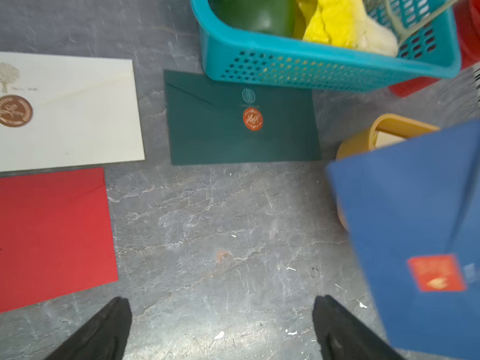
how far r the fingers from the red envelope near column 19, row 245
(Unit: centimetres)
20.4cm
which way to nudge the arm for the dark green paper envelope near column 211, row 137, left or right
Left
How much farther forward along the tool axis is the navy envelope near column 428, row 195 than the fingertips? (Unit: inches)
3.3in
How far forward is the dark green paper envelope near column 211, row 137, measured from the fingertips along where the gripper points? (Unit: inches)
7.7in
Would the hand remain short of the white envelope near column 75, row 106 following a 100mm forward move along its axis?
Yes
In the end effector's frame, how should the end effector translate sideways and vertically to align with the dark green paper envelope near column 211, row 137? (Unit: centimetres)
Left: 1.1cm, up: 2.3cm
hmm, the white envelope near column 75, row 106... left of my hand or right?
Left
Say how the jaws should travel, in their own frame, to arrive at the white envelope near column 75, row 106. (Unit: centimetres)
Left: 15.0cm, up: 6.1cm, forward: 16.5cm
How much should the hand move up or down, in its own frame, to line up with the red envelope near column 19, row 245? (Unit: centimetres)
Down: 4.1cm
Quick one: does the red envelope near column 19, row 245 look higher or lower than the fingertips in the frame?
Higher
